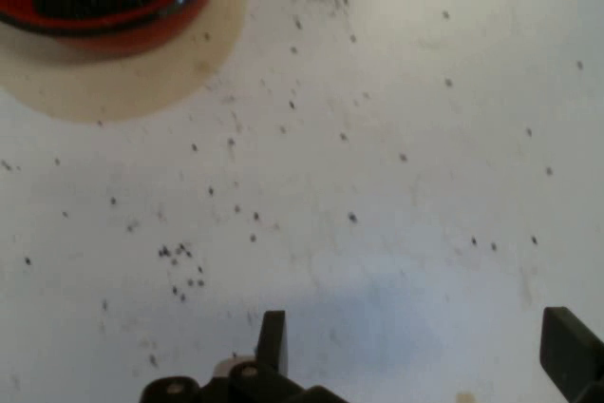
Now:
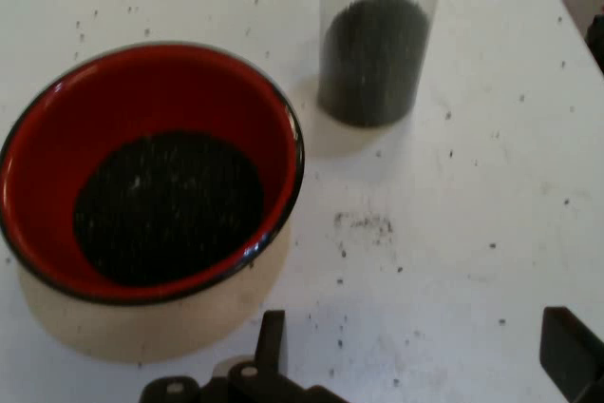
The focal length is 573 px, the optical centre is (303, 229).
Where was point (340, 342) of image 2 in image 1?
[290, 105]
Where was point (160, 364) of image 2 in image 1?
[118, 123]
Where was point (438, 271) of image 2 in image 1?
[389, 42]
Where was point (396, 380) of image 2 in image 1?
[341, 137]
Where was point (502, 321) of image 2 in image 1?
[447, 85]
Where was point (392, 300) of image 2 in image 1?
[343, 68]
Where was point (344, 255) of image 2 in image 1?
[298, 28]
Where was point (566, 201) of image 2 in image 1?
out of view
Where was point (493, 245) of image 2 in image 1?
[445, 18]
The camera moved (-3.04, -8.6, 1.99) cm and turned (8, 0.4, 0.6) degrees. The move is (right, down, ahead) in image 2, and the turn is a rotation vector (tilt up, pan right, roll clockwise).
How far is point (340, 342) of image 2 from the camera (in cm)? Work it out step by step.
Match in image 1: (290, 105)
Lens distortion: small
With the camera's turn undone = (290, 105) rotated by (-8, -0.4, -0.6) degrees = (285, 187)
Shift in y = 187 - 342 = -155 px
Pixels from centre = 187 - 229 = -42 px
Depth = (focal length * move down - pixels from centre * move ahead) / shift = (573 * (-8.6) - (-42) * 1.99) / (-155) = (-4927.8 - (-83.58)) / (-155) = -4844.22 / (-155) = 31.3 cm
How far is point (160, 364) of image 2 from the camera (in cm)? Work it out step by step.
Match in image 1: (118, 123)
Lens distortion: small
With the camera's turn undone = (118, 123) rotated by (-8, -0.4, -0.6) degrees = (116, 206)
Shift in y = 206 - 364 = -158 px
Pixels from centre = 206 - 229 = -23 px
Depth = (focal length * move down - pixels from centre * move ahead) / shift = (573 * (-8.6) - (-23) * 1.99) / (-158) = (-4927.8 - (-45.77)) / (-158) = -4882.03 / (-158) = 30.9 cm
